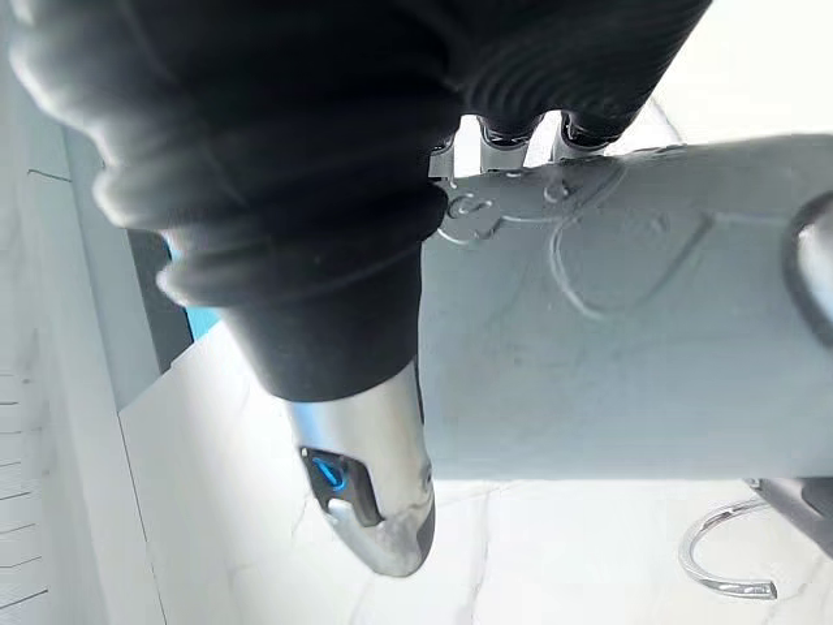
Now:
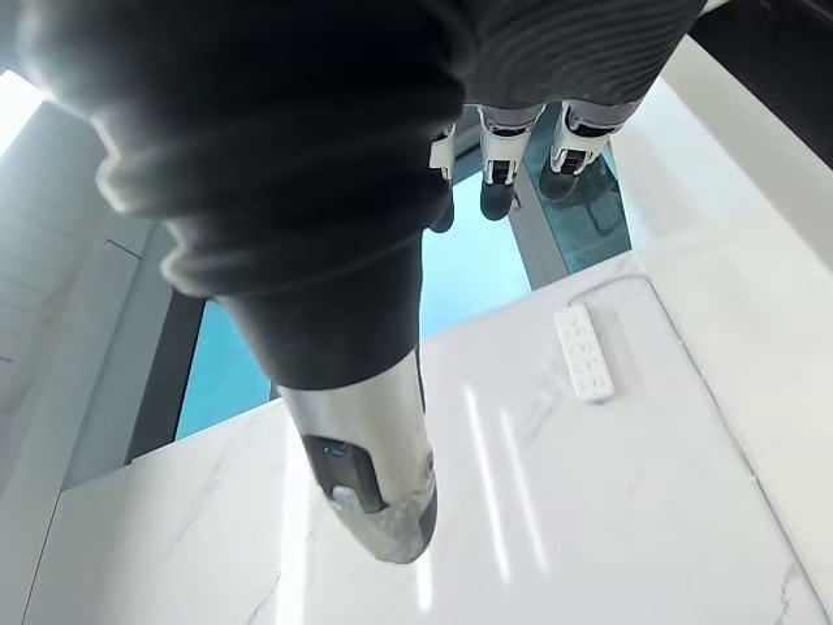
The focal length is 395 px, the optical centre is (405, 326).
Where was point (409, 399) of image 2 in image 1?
on the gripper
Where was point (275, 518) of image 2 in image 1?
hidden
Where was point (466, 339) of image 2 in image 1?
hidden
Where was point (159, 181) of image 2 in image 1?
on the gripper
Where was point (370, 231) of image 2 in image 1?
on the gripper
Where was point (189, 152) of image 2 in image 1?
on the gripper
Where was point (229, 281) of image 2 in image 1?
on the gripper
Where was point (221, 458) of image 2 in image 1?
hidden
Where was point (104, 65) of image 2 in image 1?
on the gripper
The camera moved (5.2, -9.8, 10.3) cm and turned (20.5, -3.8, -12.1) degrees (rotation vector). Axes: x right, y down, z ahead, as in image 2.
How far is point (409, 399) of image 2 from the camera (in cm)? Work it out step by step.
In image 1: it moves with the camera, so can't triangulate
Depth ≈ 7.0 cm
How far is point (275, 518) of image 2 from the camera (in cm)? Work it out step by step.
In image 1: hidden, so can't triangulate
Depth ≈ 80.8 cm
